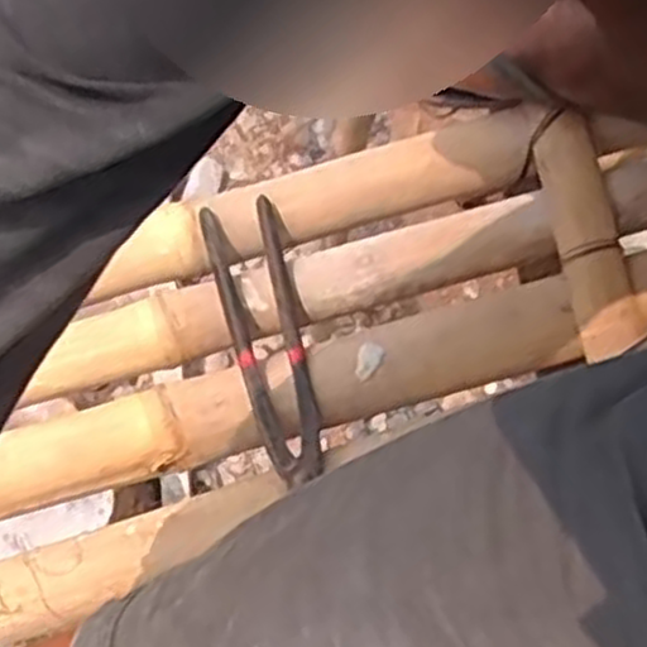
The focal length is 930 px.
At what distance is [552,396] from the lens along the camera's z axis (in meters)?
0.275

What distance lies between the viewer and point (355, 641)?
0.265 meters

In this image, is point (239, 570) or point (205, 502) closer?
point (239, 570)

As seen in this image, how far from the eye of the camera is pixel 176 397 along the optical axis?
1.988 feet

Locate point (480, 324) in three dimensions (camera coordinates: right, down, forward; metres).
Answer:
(0.106, 0.001, 0.637)

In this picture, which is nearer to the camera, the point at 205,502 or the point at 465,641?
the point at 465,641

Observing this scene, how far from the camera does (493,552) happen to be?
0.822 ft

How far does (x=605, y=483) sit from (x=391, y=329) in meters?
0.386

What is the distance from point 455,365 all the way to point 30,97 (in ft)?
1.456

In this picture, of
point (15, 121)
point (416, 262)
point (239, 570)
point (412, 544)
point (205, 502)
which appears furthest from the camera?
point (416, 262)

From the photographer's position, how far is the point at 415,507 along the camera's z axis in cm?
27.5

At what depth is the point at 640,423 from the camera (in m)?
0.248

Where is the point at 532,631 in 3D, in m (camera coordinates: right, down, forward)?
(0.055, 0.081, 0.242)

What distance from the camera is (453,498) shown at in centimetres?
26.9

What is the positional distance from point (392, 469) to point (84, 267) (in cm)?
11.4

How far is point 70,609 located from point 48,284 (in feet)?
1.222

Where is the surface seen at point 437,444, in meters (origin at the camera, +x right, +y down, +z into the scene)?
(0.035, 0.038, 0.289)

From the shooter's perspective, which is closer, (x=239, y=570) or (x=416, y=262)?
(x=239, y=570)

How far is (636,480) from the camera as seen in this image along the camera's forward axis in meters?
0.243

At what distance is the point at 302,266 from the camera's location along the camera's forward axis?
649 mm

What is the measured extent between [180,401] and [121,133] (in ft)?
1.260

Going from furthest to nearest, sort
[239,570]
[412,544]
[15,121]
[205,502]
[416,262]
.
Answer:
[416,262]
[205,502]
[239,570]
[412,544]
[15,121]

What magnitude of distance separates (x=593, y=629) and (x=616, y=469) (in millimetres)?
42
